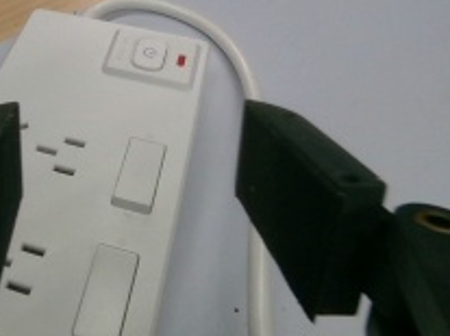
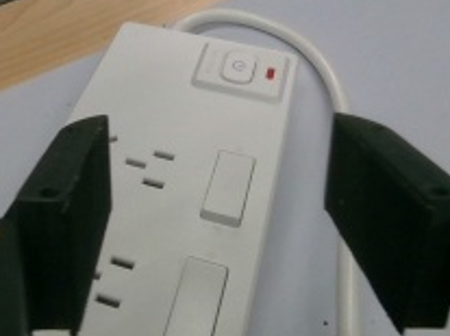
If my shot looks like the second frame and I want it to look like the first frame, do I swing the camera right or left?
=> right
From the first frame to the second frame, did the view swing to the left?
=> yes
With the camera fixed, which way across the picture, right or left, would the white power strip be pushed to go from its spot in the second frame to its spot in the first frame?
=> left
